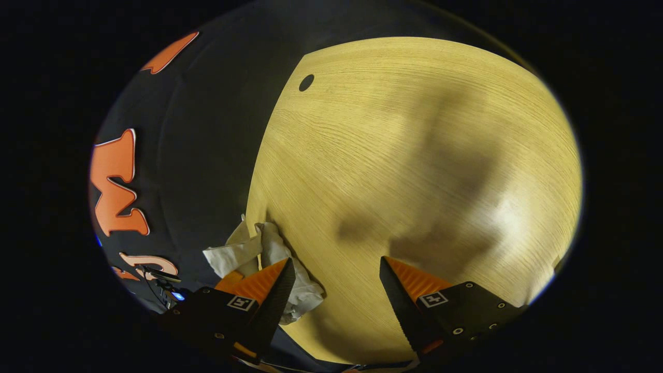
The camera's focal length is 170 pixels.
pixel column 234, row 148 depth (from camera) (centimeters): 41.7
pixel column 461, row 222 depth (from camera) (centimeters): 11.2
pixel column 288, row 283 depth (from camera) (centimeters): 12.0
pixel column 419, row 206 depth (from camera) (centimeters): 14.5
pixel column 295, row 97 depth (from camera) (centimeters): 34.2
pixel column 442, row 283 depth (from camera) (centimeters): 7.9
